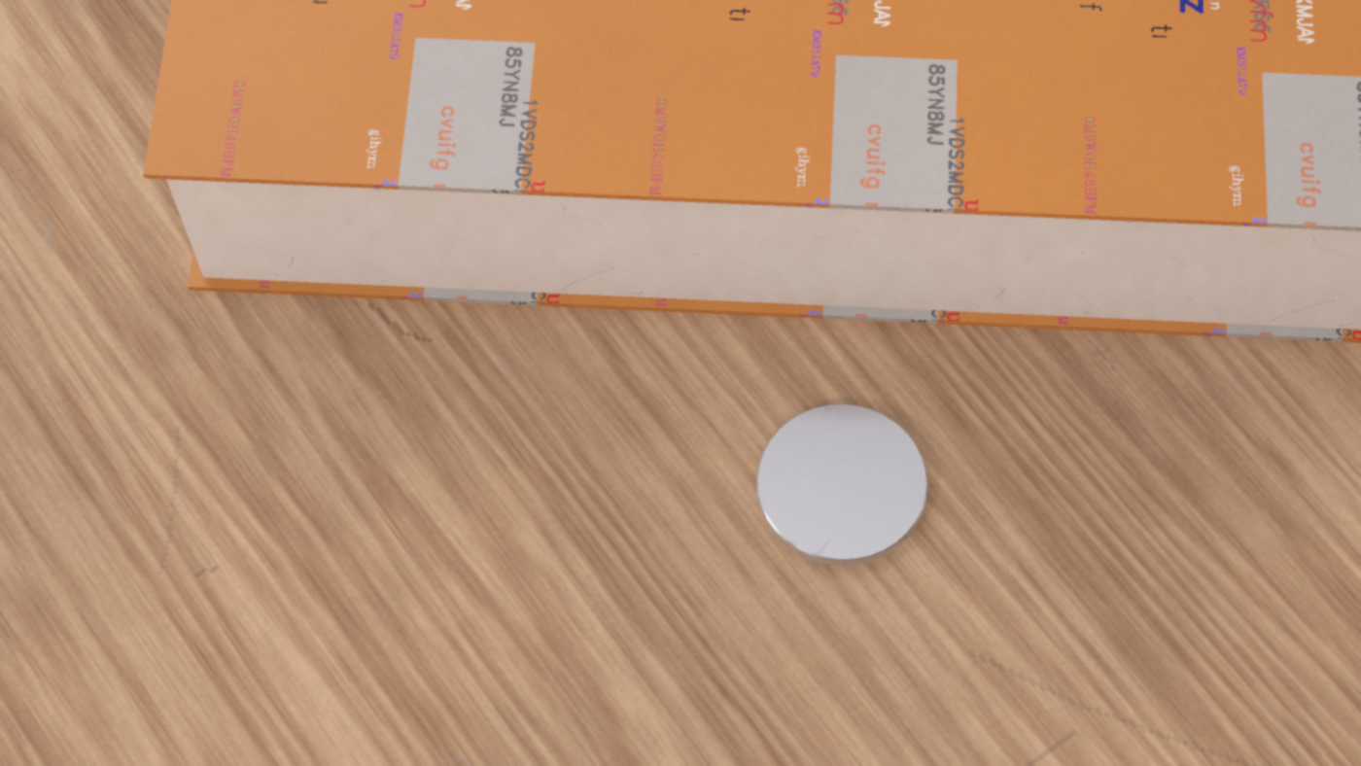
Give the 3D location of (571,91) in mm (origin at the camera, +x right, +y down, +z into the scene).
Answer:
(-14, -37, 340)

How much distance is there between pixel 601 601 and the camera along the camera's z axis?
34.4 cm

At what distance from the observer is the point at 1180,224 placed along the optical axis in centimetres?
33.4

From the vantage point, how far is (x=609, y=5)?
34.5 cm

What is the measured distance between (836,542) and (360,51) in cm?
8.7

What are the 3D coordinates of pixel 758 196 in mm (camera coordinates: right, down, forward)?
(10, -23, 333)

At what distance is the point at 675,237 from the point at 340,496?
0.180 ft

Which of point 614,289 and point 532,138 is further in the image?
point 614,289

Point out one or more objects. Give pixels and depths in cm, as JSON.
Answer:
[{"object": "coin", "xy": [842, 484], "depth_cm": 34.8}]

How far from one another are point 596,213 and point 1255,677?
0.101 metres

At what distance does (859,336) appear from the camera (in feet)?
1.179

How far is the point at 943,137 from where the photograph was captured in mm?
336

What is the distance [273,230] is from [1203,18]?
0.122 m

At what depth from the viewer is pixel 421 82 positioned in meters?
0.341

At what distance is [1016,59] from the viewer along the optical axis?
1.117 feet

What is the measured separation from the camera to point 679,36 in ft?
1.125

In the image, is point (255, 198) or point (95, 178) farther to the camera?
point (95, 178)
